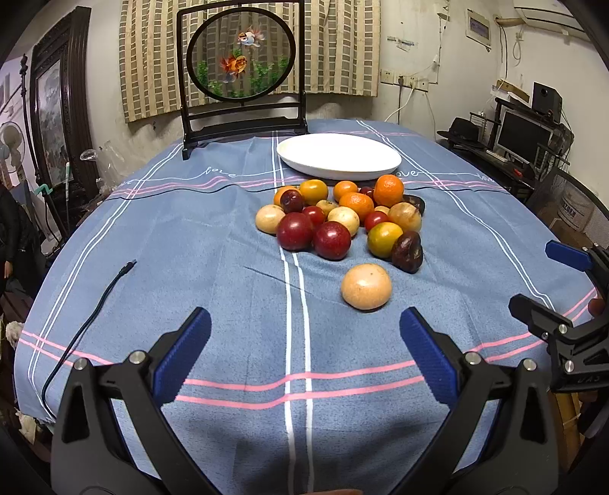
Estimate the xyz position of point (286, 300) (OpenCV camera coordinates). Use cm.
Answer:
(-1.6, 5.1, 19.7)

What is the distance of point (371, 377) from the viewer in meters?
0.13

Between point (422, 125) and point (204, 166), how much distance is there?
1.38m

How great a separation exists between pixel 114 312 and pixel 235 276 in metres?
0.14

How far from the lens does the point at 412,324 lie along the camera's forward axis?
93mm

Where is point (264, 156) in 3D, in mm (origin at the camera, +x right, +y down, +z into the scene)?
(-87, -186, 484)

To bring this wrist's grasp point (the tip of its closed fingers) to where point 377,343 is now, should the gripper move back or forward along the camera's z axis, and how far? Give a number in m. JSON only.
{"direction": "forward", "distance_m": 0.030}

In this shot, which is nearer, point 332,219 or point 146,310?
point 146,310

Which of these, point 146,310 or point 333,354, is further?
point 146,310

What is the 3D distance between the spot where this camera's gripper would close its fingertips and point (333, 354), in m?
0.05

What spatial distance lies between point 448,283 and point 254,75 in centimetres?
65.5

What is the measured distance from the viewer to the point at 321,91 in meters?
1.05

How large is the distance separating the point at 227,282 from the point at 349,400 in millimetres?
152

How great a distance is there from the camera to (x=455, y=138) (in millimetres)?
1079

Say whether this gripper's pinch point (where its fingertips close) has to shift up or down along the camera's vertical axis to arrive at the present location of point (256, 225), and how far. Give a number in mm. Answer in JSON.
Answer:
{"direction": "up", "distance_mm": 54}

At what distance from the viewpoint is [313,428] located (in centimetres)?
10.5

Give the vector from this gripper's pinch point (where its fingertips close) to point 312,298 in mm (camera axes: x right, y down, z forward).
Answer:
(7, 15, 69)

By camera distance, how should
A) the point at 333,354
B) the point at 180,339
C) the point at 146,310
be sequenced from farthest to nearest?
1. the point at 146,310
2. the point at 333,354
3. the point at 180,339

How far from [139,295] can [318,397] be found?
0.662ft

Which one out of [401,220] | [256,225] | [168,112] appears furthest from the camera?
[168,112]

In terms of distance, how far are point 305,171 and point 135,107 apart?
4.212 ft

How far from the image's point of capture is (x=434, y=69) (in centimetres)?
99.5

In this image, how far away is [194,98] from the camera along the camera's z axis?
93.3 centimetres

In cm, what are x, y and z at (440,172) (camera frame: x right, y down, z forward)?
(30.1, -15.4, 44.0)

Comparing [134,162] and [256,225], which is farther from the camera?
[134,162]

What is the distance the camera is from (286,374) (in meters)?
0.13

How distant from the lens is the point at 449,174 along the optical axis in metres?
0.43
